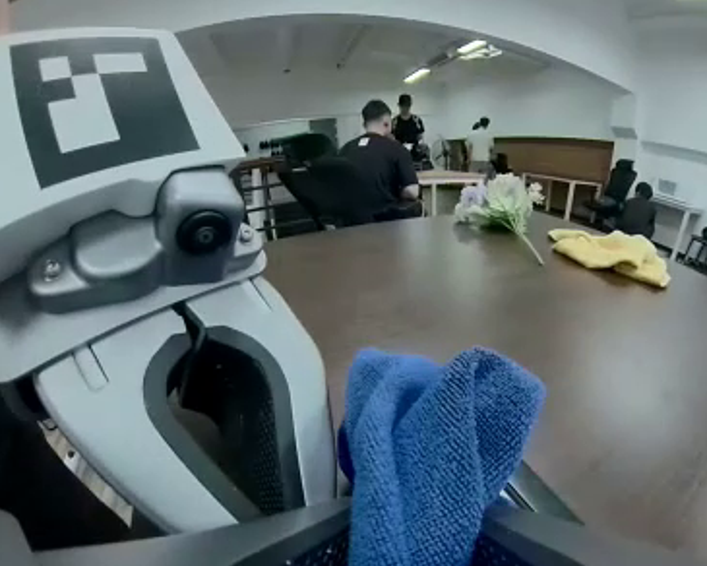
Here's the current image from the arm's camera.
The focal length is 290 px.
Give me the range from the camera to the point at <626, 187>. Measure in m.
Roughly 3.010 metres.
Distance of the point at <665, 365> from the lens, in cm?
Looks like 14.9 centimetres.
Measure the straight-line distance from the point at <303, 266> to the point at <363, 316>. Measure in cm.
It's about 19.5 centimetres.
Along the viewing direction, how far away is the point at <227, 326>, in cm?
10.5 centimetres, roughly.
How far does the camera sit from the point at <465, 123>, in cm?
About 567.8 centimetres.
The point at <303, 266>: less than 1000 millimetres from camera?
Yes.
